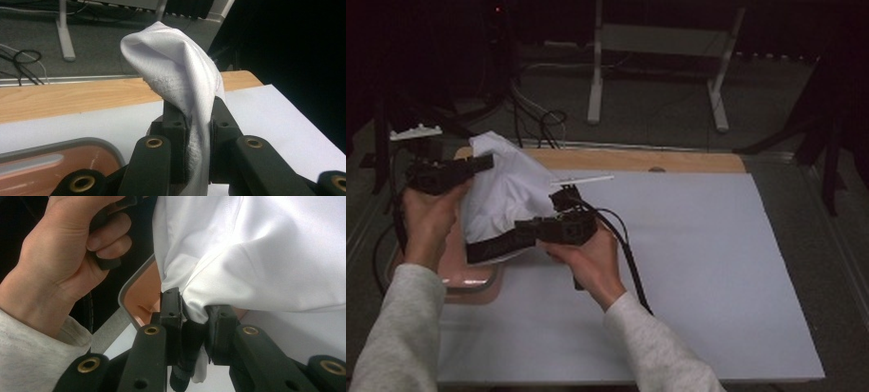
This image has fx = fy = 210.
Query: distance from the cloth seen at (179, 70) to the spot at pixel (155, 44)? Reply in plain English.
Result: Best guess: 0.7 inches.
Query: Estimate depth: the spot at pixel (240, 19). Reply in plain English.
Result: It's roughly 56.7 inches from the lens.
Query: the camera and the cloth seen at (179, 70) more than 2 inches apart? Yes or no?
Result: yes
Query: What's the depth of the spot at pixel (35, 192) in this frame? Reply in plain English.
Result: Maybe 9.5 inches.
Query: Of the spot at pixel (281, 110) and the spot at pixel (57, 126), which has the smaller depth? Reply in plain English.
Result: The spot at pixel (57, 126) is closer to the camera.
